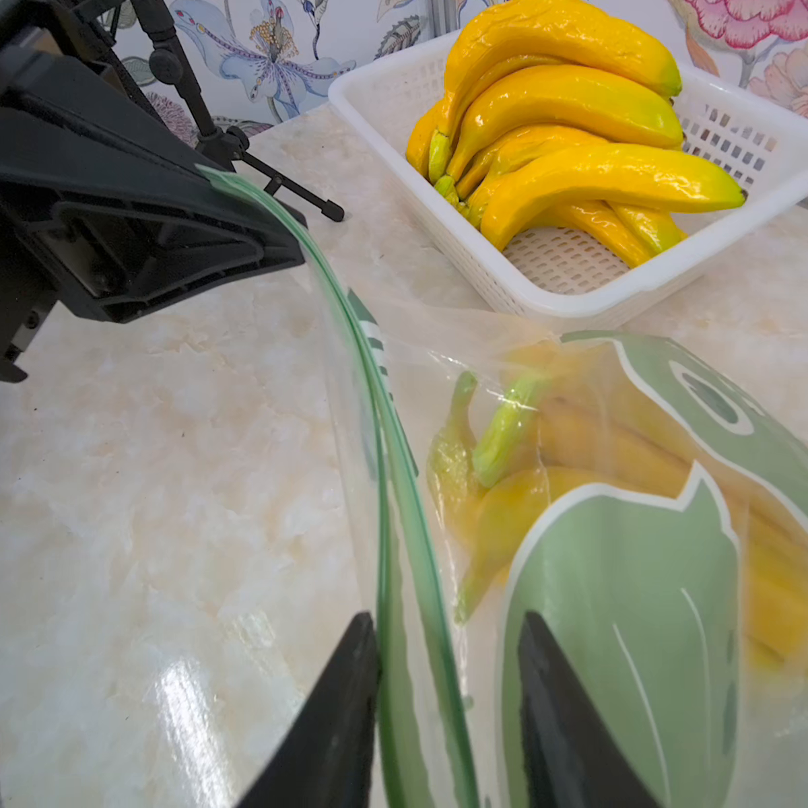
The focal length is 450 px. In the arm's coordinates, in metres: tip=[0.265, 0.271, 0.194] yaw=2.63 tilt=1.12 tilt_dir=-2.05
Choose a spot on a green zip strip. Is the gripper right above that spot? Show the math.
Green zip strip: at (398, 728)
Going straight down, the gripper lands at: (478, 713)
Offset right in the picture ≈ -0.011 m
Offset up in the picture ≈ -0.013 m
Picture right, in the arm's axes = (cos(yaw), sin(yaw)) = (cos(2.63), sin(2.63)) = (-0.872, 0.490)
Picture up, in the arm's axes = (-sin(yaw), cos(yaw)) = (-0.490, -0.872)
Move = offset right * picture right + offset up * picture up = -0.011 * (-0.872, 0.490) + (-0.013) * (-0.490, -0.872) = (0.016, 0.006) m
Goal = tip + move = (0.265, 0.271) + (0.016, 0.006) = (0.281, 0.277) m
Length of the move = sqrt(0.016^2 + 0.006^2) = 0.017 m
Lined up (within 0.02 m)? 0.017 < 0.02, so yes
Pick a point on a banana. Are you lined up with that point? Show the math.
Banana: at (619, 172)
Going straight down, the gripper lands at: (478, 713)
Offset right in the picture ≈ 0.104 m
Offset up in the picture ≈ 0.273 m
Picture right, in the arm's axes = (cos(yaw), sin(yaw)) = (cos(2.63), sin(2.63)) = (-0.872, 0.490)
Picture up, in the arm's axes = (-sin(yaw), cos(yaw)) = (-0.490, -0.872)
Move = offset right * picture right + offset up * picture up = 0.104 * (-0.872, 0.490) + 0.273 * (-0.490, -0.872) = (-0.224, -0.187) m
Goal = tip + move = (0.265, 0.271) + (-0.224, -0.187) = (0.041, 0.084) m
Length of the move = sqrt((-0.224)^2 + (-0.187)^2) = 0.292 m
Lined up (within 0.02 m)? 0.292 >= 0.02, so no
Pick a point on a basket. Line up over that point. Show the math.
Basket: at (556, 279)
Going straight down, the gripper lands at: (478, 713)
Offset right in the picture ≈ 0.077 m
Offset up in the picture ≈ 0.298 m
Picture right, in the arm's axes = (cos(yaw), sin(yaw)) = (cos(2.63), sin(2.63)) = (-0.872, 0.490)
Picture up, in the arm's axes = (-sin(yaw), cos(yaw)) = (-0.490, -0.872)
Move = offset right * picture right + offset up * picture up = 0.077 * (-0.872, 0.490) + 0.298 * (-0.490, -0.872) = (-0.213, -0.222) m
Goal = tip + move = (0.265, 0.271) + (-0.213, -0.222) = (0.052, 0.049) m
Length of the move = sqrt((-0.213)^2 + (-0.222)^2) = 0.308 m
Already lined up (within 0.02 m)? 0.308 >= 0.02, so no
